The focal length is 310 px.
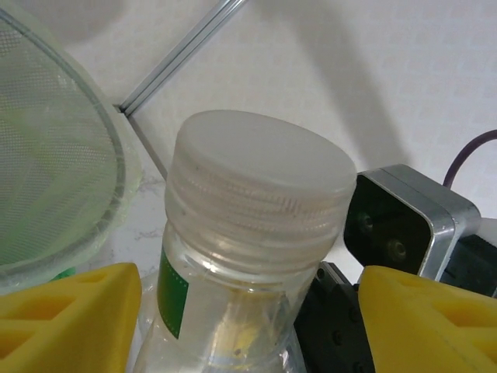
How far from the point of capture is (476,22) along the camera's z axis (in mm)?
583

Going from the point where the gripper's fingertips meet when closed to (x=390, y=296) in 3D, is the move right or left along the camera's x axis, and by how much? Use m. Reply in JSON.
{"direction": "right", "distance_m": 0.035}

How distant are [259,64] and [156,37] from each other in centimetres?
25.0

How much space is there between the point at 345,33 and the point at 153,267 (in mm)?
650

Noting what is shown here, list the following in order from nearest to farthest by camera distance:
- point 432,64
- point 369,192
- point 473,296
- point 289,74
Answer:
1. point 473,296
2. point 369,192
3. point 432,64
4. point 289,74

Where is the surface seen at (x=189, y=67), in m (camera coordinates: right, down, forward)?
(-0.155, -0.318, 0.816)

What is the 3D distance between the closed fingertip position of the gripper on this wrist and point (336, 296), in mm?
68

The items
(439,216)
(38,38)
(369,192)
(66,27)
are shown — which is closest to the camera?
(439,216)

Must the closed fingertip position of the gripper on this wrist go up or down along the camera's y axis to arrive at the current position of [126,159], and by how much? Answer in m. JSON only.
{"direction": "up", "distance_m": 0.054}

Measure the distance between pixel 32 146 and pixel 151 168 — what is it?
0.482m

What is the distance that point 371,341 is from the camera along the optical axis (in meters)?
0.086

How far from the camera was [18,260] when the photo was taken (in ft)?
1.010

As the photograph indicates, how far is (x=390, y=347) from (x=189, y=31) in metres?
0.830

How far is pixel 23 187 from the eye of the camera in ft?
1.083

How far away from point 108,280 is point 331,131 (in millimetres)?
687

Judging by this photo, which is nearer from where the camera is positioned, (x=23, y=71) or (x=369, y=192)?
(x=369, y=192)

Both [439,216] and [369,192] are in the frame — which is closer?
[439,216]

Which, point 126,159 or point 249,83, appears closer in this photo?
point 126,159

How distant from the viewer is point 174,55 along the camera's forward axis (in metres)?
0.798

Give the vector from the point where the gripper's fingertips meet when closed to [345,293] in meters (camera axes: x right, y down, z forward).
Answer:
(0.045, 0.020, 0.044)

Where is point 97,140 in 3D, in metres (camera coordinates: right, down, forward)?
(-0.147, -0.044, 0.296)

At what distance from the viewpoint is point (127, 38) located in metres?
0.662

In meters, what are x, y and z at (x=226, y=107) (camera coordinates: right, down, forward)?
(-0.053, -0.202, 0.793)

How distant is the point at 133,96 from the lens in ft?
2.830

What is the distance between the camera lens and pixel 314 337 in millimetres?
154

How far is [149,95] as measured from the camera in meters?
0.865

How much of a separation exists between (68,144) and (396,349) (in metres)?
0.330
